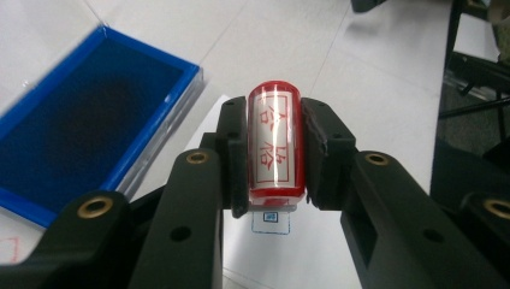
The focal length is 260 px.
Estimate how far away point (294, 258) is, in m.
0.156
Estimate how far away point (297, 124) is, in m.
0.106
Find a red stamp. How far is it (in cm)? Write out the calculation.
Location: (274, 145)
Edge pixels: (274, 81), (276, 206)
Apparent size = sqrt((276 - 274)**2 + (206 - 81)**2) = 125 px
True size ~ 5.2 cm
Depth = focal length * true size / apparent size = 260 * 5.2 / 125 = 10.8 cm
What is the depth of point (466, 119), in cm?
113.8
